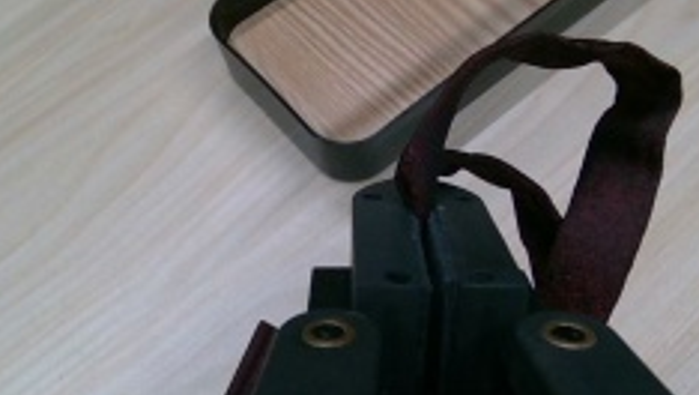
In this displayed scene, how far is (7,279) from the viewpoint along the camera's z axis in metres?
0.261

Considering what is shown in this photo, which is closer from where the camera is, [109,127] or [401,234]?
[401,234]

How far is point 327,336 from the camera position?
7.9 centimetres

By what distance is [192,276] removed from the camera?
255mm

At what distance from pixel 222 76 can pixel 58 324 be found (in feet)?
0.418

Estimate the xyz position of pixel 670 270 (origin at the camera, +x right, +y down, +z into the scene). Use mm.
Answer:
(122, 28, 241)

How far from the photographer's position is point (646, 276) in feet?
0.788

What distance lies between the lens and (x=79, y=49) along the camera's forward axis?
1.029 feet

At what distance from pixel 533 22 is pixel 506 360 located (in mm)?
213

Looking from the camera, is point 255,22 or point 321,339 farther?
point 255,22

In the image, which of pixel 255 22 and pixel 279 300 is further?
pixel 255 22

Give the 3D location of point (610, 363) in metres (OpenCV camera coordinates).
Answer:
(0.029, 0.018, 0.070)

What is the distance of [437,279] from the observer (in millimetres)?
89

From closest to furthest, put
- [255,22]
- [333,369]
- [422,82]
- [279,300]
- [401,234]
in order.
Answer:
[333,369]
[401,234]
[279,300]
[422,82]
[255,22]

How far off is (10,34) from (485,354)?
315 mm

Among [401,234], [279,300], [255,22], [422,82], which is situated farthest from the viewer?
[255,22]

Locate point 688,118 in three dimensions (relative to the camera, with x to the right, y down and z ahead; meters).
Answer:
(0.143, -0.033, 0.270)

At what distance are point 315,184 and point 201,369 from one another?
86 millimetres

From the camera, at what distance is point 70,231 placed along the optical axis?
0.269 meters

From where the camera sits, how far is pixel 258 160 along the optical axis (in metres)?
0.277

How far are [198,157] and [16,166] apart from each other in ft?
0.264

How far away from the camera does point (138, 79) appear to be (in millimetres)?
303

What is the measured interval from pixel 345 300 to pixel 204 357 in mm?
160
